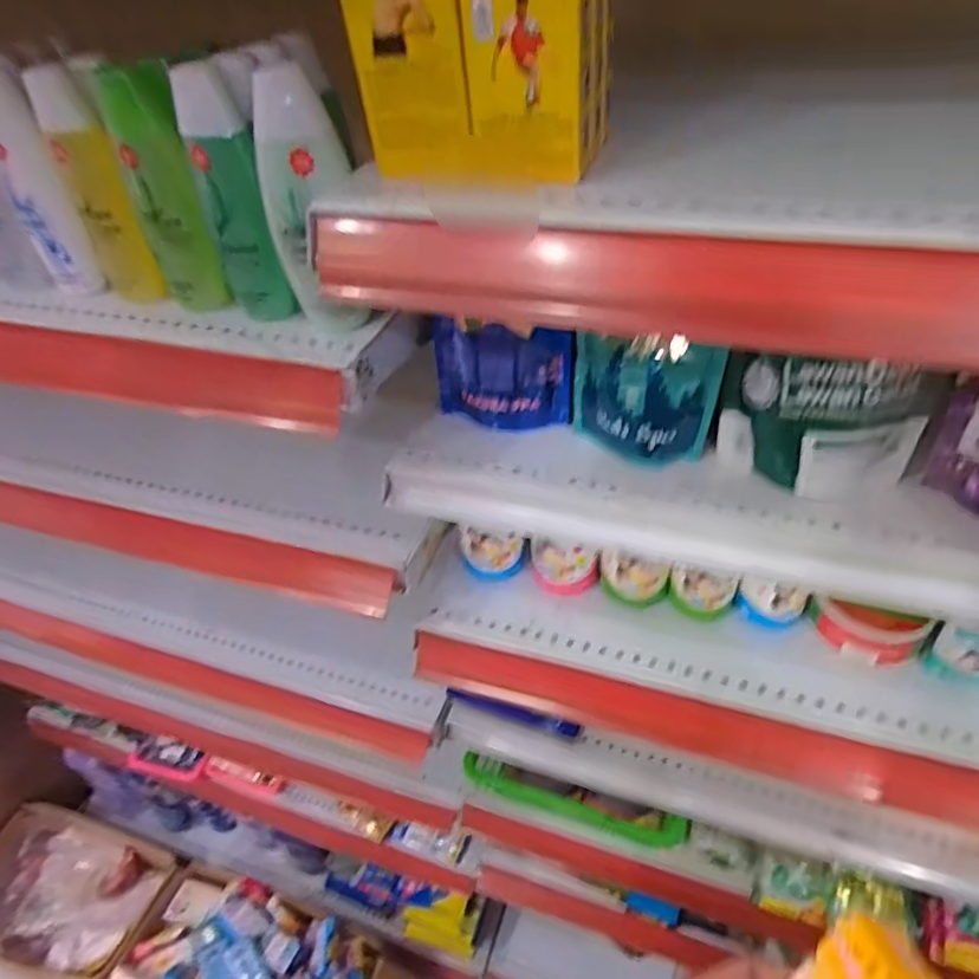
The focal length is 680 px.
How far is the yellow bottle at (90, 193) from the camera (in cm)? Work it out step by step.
Opposite edges: (43, 62), (150, 303)
Physical size: about 16.2 cm
Size in pixels = sqrt((150 - 43)^2 + (303 - 62)^2) = 264 px
Distance = focal length * physical size / size in pixels = 680 * 16.2 / 264 = 41.7 cm
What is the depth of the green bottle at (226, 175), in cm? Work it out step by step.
Opposite edges: (193, 61), (273, 321)
Physical size: about 15.7 cm
Size in pixels = sqrt((273 - 193)^2 + (321 - 61)^2) = 272 px
Distance = focal length * physical size / size in pixels = 680 * 15.7 / 272 = 39.2 cm
